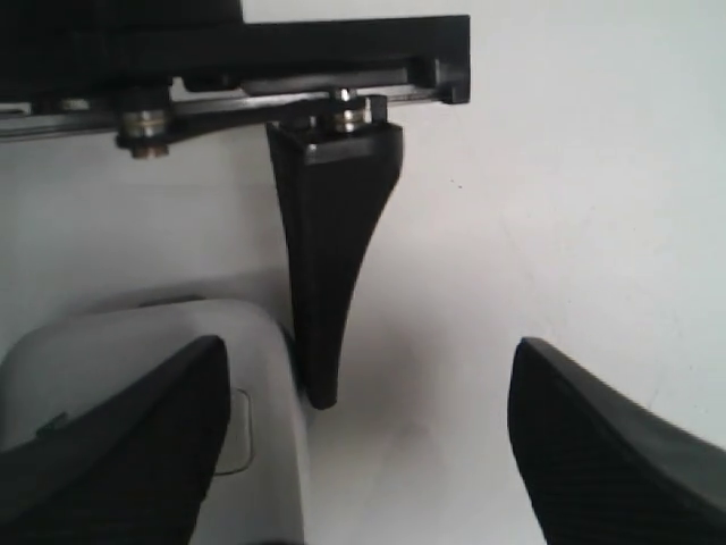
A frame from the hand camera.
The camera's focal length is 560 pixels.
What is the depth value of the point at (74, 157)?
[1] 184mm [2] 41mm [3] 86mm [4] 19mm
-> 1
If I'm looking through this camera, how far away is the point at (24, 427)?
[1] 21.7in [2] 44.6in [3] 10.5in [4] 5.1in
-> 4
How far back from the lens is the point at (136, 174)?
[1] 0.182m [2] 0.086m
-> 1
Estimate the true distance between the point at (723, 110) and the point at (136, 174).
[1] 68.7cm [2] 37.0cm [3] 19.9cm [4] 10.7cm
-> 3
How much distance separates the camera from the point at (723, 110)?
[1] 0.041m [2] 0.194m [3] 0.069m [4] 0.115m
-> 2
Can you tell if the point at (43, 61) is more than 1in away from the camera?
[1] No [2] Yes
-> 2
